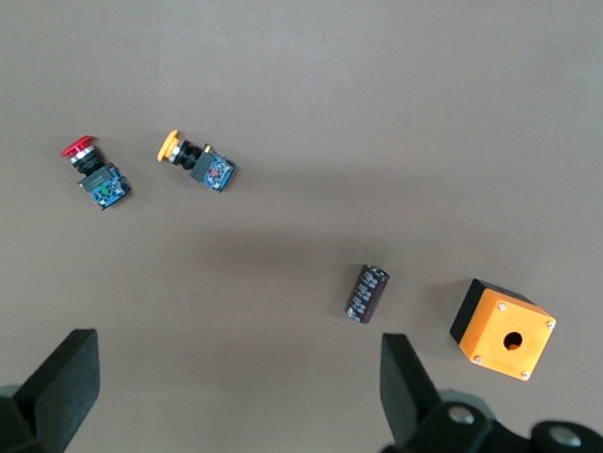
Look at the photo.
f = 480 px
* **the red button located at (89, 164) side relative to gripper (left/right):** left
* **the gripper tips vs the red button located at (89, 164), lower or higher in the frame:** lower
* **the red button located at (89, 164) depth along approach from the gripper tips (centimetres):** 36.1
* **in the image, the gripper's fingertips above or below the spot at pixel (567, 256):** below
